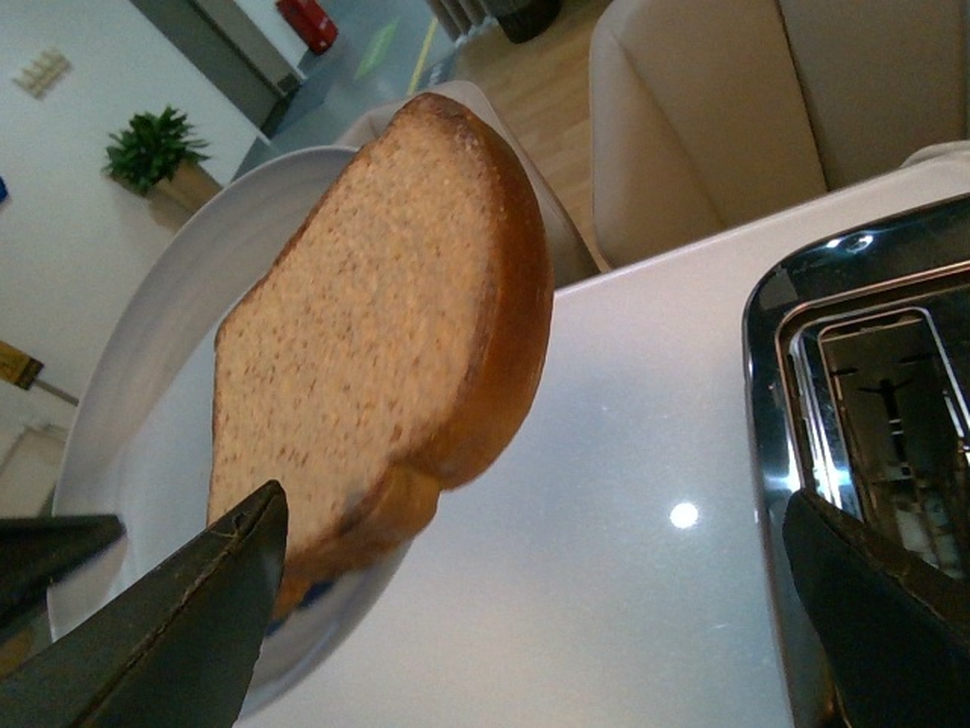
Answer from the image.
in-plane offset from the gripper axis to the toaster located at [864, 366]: right by 15.7 centimetres, down by 5.9 centimetres
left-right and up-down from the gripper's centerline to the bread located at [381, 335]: left by 3.1 centimetres, up by 1.0 centimetres
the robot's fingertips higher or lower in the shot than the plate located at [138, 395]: lower
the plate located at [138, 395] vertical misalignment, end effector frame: down by 7.4 centimetres
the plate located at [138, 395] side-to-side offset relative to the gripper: left by 16.3 centimetres
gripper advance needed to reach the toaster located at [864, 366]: 15.2 centimetres
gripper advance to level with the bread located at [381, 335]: 4.4 centimetres
